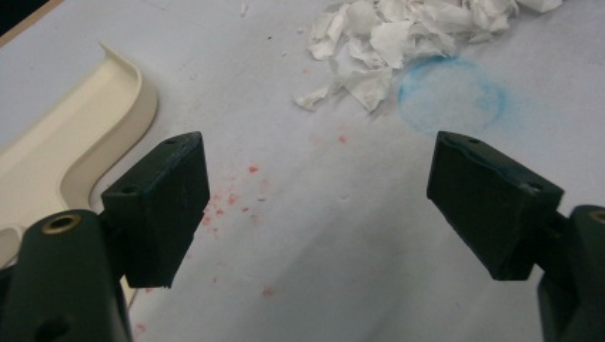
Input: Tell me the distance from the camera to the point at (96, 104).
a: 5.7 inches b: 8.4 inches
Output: b
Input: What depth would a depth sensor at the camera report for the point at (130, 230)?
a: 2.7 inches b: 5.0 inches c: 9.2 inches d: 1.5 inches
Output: a
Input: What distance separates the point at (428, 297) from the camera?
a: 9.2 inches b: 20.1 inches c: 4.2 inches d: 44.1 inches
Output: c
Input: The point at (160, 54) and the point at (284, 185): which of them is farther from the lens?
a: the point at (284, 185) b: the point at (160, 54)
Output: b
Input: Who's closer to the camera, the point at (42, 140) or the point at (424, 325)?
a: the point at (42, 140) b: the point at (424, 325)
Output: b
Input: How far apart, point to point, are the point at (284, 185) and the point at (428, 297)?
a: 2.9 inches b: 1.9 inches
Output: a
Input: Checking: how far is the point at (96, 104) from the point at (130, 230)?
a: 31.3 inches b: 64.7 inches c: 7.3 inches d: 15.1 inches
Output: c
